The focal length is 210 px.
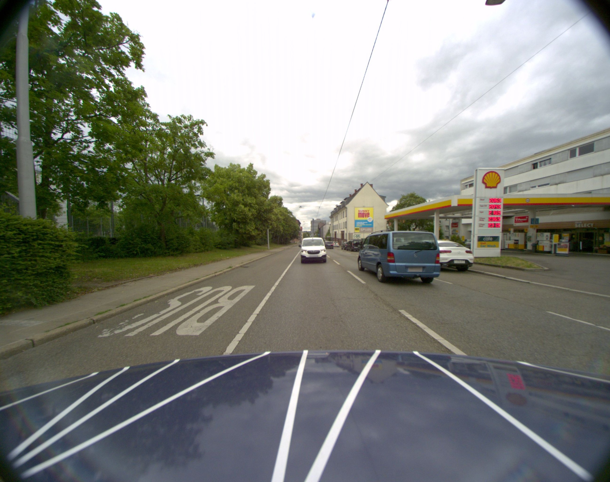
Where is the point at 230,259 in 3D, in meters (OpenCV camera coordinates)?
(-6.23, 1.34, 17.51)

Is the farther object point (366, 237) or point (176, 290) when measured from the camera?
point (366, 237)

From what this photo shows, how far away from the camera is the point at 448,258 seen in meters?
6.00

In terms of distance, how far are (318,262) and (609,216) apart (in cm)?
2909

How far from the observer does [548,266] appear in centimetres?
1152

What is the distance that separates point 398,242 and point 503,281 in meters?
6.35

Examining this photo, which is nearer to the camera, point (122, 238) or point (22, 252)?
point (22, 252)

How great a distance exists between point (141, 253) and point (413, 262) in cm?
1506

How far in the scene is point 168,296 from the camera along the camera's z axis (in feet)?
21.5

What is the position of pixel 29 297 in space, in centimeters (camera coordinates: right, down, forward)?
(-604, 118, 468)

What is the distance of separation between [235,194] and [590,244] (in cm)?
4344

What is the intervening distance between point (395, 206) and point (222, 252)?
51250 millimetres

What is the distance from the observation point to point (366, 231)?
185 feet

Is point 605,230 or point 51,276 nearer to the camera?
point 51,276

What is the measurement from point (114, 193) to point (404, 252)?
1076 cm

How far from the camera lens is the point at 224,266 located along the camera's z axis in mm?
13416

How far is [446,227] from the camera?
55.2 meters

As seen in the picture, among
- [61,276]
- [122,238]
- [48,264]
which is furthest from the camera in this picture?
[122,238]

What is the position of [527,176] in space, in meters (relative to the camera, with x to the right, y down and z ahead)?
(31.33, -9.48, 30.33)

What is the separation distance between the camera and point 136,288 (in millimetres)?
7400

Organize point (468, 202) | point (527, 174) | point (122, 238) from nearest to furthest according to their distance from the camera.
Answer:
point (122, 238) → point (468, 202) → point (527, 174)

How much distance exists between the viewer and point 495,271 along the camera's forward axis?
447 inches

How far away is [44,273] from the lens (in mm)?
4710
